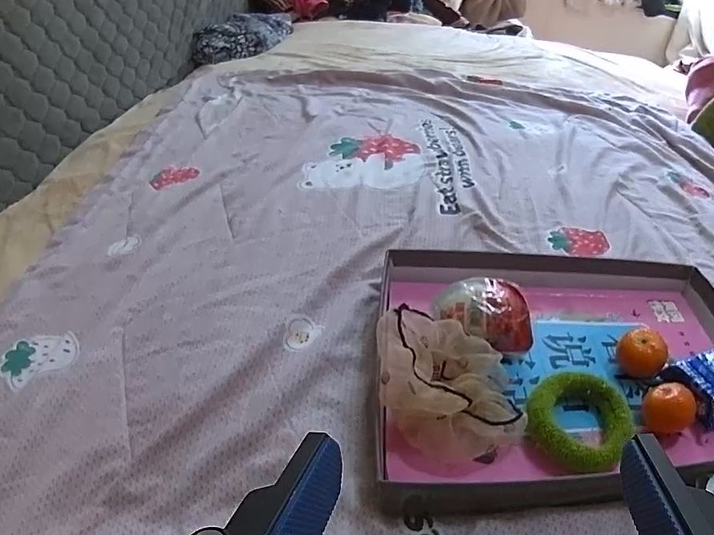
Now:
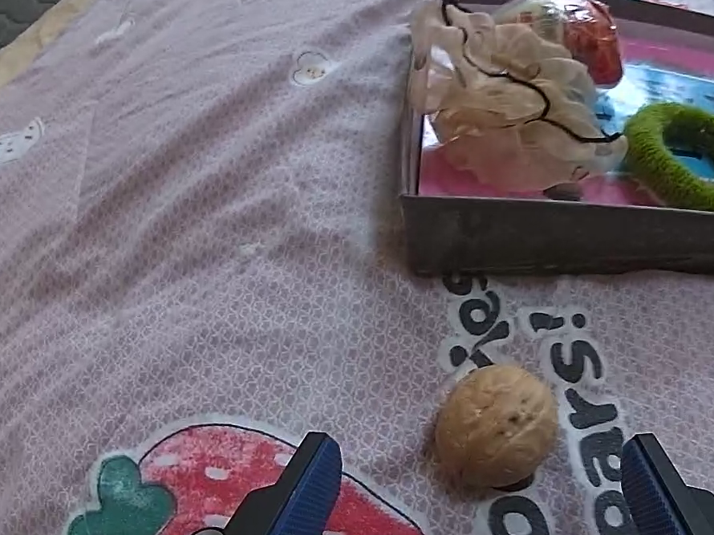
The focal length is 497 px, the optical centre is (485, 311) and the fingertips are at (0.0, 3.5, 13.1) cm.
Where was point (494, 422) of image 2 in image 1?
out of view
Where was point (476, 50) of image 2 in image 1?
[422, 363]
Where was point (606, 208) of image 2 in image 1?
[506, 483]
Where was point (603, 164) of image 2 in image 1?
[510, 436]
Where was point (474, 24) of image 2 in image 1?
[420, 332]
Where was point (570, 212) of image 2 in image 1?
[484, 486]
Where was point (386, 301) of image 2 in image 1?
out of view
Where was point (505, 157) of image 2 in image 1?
[442, 437]
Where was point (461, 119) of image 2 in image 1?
[411, 416]
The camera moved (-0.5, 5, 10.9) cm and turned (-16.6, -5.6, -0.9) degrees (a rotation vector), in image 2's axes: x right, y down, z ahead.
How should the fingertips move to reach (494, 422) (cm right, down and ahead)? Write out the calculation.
In image 1: out of view, so can't triangulate
Depth by eye ≈ 12.3 cm
Right of the camera = (x - centre x) × depth / focal length = (494 - 485) × 12.3 / 497 = 0.2 cm
Down from the camera = (y - centre y) × depth / focal length = (422 - 311) × 12.3 / 497 = 2.7 cm
Offset = (right, down, depth) - fingertips = (0.2, 2.7, 12.3) - (0.0, 3.5, 13.1) = (0.2, -0.8, -0.8) cm
Between the fingers? yes
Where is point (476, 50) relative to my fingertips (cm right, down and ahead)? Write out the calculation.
In image 1: (422, 363)
Lens distortion: too large to triangulate
Depth by eye ≈ 18.1 cm
Right of the camera ≈ -0.4 cm
Down from the camera ≈ -10.5 cm
Offset = (right, down, depth) - fingertips = (-0.4, -10.5, 18.1) - (0.0, 3.5, 13.1) = (-0.4, -14.0, 5.0) cm
Between the fingers? no
